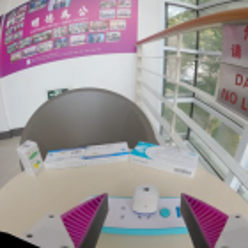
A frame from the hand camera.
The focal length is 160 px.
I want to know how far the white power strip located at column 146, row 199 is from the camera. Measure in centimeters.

19.1 centimeters.

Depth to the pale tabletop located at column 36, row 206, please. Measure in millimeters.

Approximately 241 millimeters.

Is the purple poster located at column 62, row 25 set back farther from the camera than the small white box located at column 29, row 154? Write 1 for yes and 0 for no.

1

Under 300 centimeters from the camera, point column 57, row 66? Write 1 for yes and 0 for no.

1

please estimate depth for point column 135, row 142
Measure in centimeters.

About 90.8 centimeters.

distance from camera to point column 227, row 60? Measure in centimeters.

Close to 39.8 centimeters.

